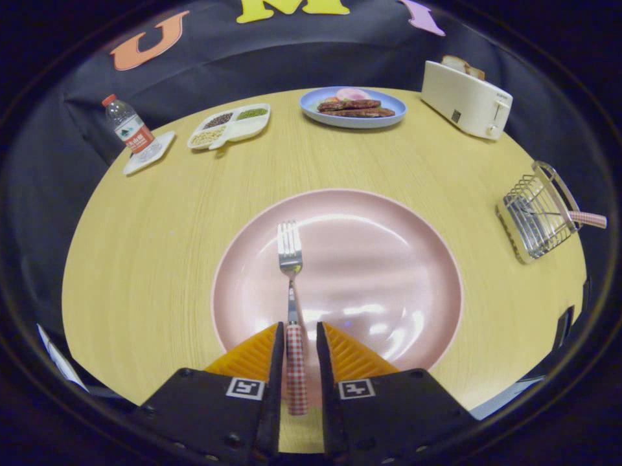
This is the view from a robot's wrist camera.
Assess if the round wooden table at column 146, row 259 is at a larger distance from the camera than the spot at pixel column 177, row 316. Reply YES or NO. YES
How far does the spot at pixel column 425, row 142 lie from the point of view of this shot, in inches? 10.8 inches
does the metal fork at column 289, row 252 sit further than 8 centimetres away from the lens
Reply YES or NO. YES
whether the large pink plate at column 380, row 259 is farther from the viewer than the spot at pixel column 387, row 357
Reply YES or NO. YES
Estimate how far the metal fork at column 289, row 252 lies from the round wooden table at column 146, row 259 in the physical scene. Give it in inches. 7.6 inches
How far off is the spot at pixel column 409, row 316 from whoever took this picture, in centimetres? 14.4 centimetres
